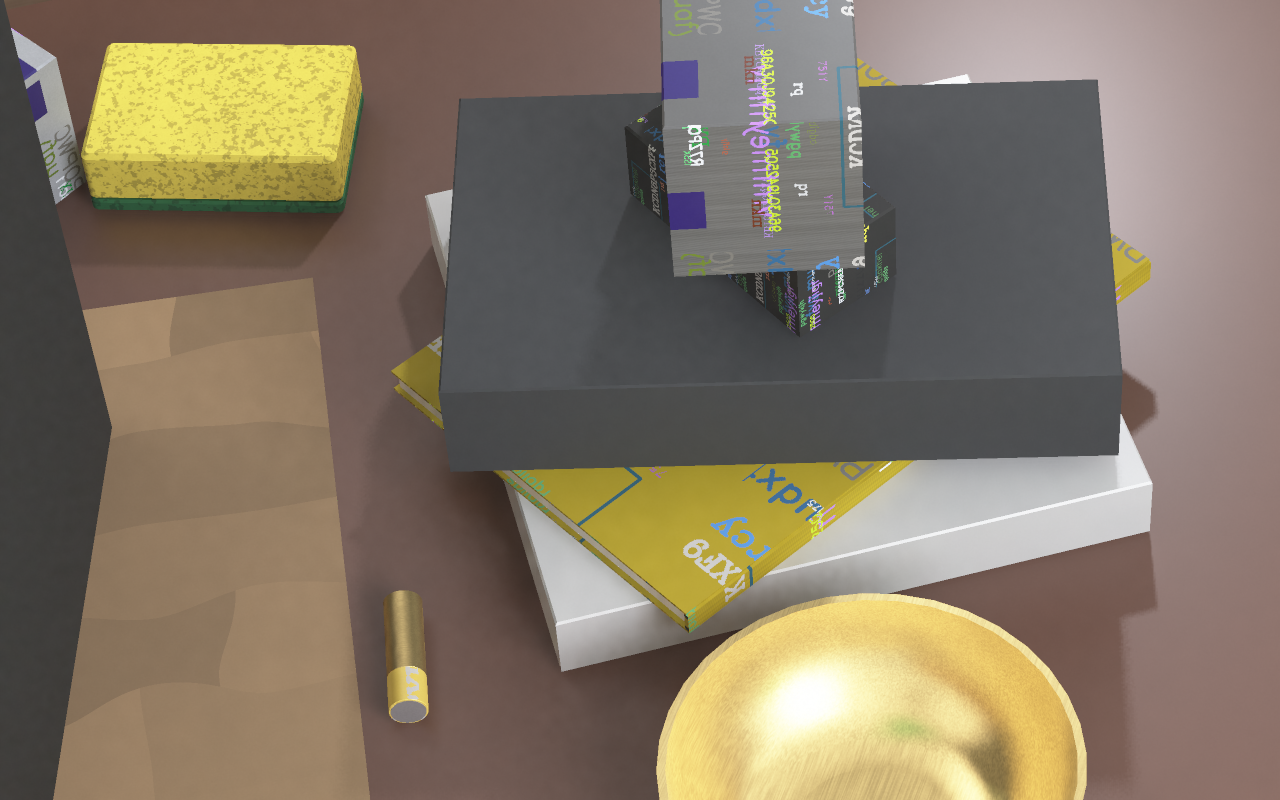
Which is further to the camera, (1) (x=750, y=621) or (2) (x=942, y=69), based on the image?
(2) (x=942, y=69)

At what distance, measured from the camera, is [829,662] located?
134.5cm

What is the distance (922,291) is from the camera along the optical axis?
137.6 cm

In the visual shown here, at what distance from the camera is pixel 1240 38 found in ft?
5.156

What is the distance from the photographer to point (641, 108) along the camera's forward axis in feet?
4.745

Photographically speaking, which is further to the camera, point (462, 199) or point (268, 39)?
point (268, 39)

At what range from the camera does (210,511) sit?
1439 mm

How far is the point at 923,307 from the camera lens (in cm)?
137.1

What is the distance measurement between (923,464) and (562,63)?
0.284m

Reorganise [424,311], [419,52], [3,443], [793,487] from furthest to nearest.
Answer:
[419,52], [424,311], [793,487], [3,443]

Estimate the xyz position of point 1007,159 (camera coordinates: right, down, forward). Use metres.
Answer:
(0.136, -0.089, 1.417)

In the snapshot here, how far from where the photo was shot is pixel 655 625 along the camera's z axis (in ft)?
4.504

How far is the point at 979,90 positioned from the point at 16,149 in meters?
0.365

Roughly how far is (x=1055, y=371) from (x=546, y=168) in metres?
0.212

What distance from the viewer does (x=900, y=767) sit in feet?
4.391

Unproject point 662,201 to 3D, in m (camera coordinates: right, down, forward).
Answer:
(0.008, -0.072, 1.397)

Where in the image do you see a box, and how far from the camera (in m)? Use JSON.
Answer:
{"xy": [718, 368], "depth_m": 1.358}

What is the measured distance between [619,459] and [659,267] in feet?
0.234
